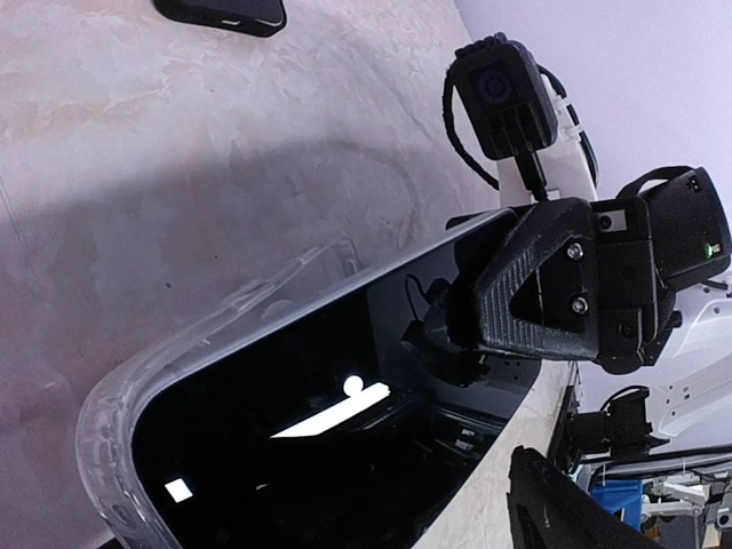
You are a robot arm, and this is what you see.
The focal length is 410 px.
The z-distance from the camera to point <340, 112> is 22.0 cm.
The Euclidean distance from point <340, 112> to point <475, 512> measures 29.1 cm.
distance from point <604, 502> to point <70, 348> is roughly 89.0 cm
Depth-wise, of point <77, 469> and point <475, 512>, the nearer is point <77, 469>.
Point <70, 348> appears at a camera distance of 9.0 cm.
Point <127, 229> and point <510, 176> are 16.3 cm apart.
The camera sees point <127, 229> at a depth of 11.2 cm.
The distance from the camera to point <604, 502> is 62.6 cm.
